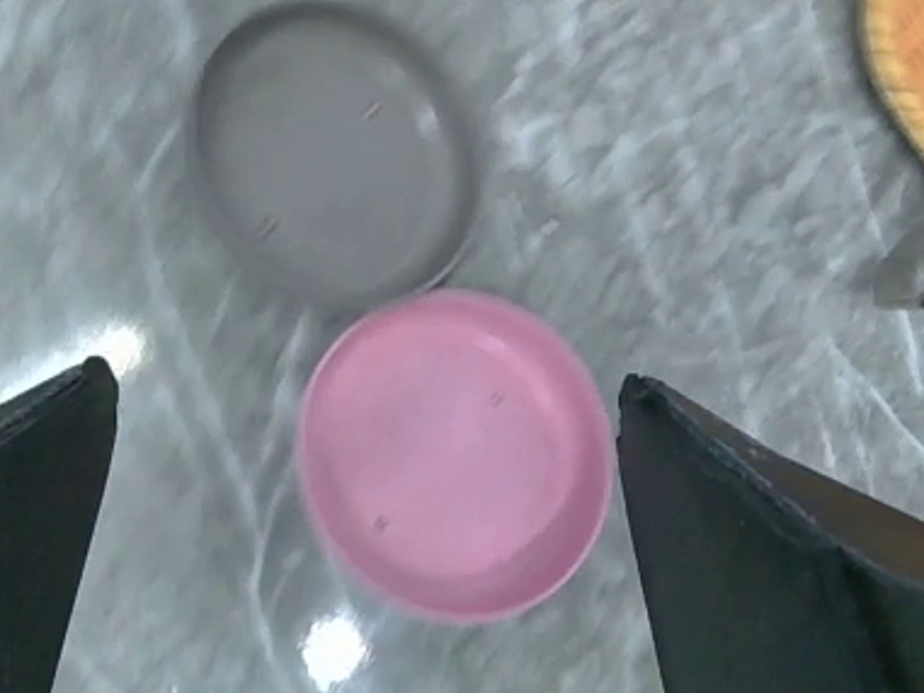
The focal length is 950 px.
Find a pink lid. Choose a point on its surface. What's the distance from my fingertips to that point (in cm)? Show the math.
Where the fingertips would meet: at (363, 393), depth ~ 14.9 cm
Pink lid: at (454, 456), depth ~ 34.5 cm
Forward = object depth - fingertip depth = 34.5 - 14.9 = 19.6 cm
Right of the fingertips ~ 2.5 cm
Down from the fingertips ~ 4.7 cm
Total distance = sqrt(forward**2 + right**2 + down**2) = sqrt(19.6**2 + 2.5**2 + 4.7**2) = 20.3 cm
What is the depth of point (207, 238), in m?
0.345
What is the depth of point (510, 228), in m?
0.368
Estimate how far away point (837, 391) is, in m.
0.388
